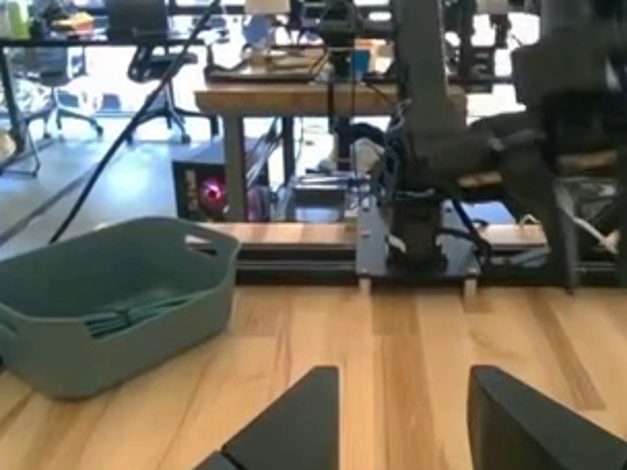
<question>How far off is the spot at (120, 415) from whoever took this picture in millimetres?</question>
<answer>About 501 millimeters.</answer>
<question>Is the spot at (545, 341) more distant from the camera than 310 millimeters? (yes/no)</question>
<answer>yes</answer>
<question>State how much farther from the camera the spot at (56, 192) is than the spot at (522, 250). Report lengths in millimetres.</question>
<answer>Around 3123 millimeters, I think.</answer>
